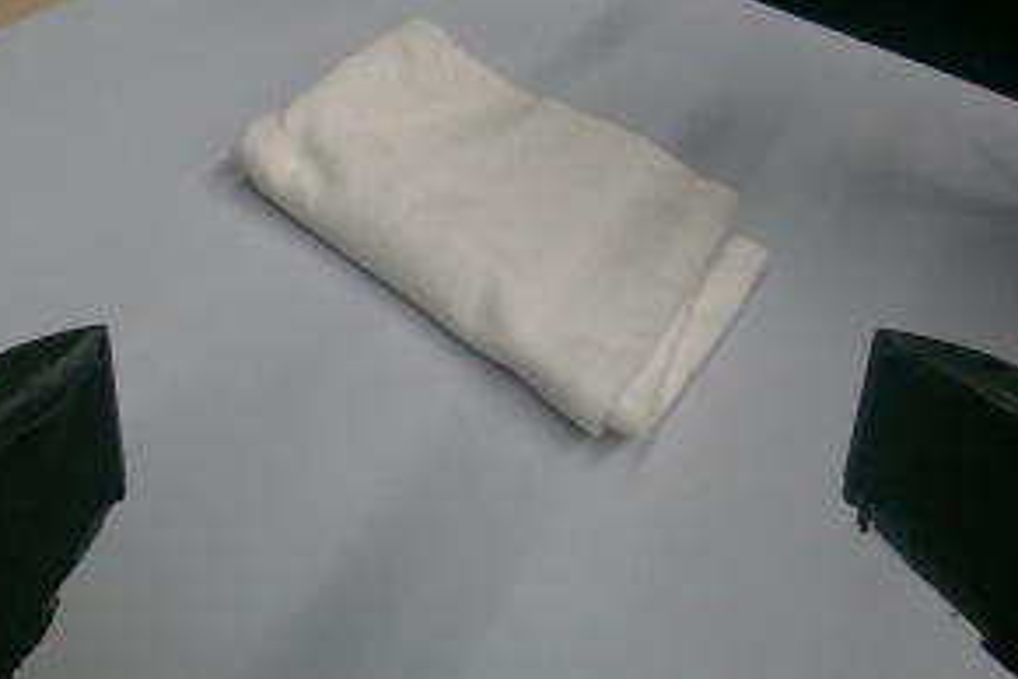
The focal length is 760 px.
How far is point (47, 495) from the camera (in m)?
0.07
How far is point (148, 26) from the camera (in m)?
0.41
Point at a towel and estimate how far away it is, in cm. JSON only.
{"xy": [505, 236], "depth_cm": 30.3}
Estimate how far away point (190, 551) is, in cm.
22.9
